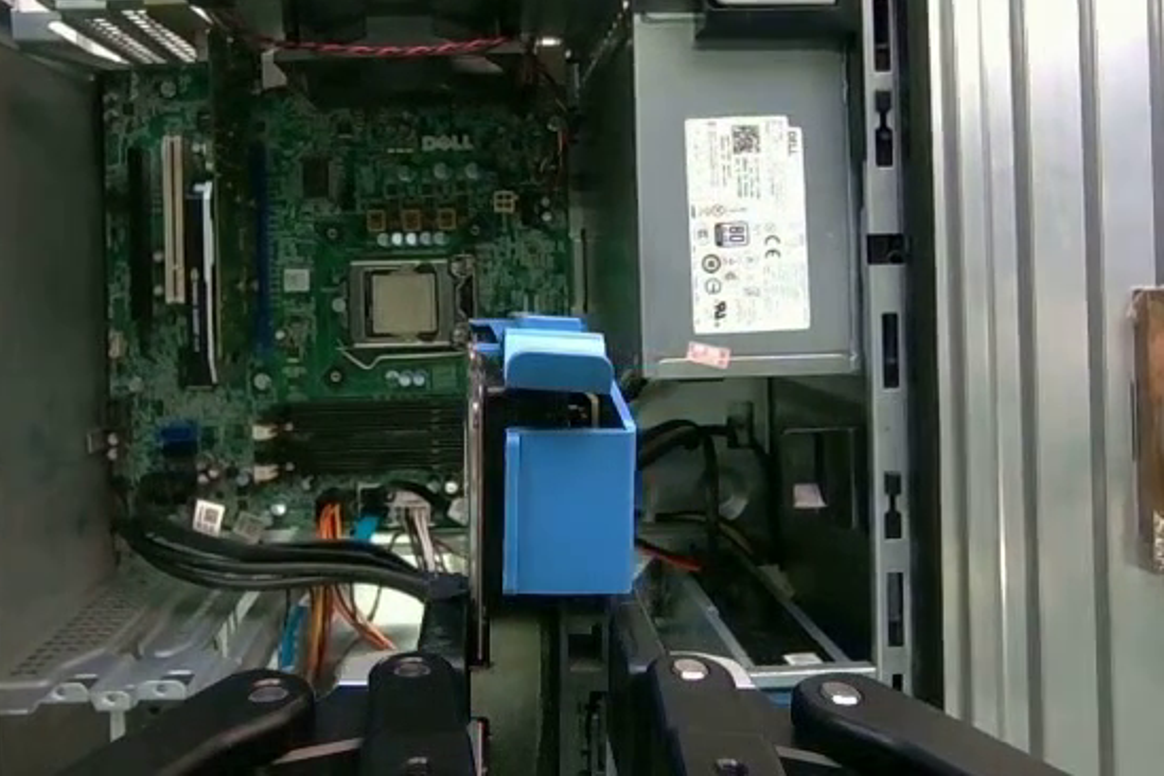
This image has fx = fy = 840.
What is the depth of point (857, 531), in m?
0.309
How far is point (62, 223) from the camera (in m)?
0.396
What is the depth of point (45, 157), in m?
0.380
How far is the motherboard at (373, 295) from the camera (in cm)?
43.8
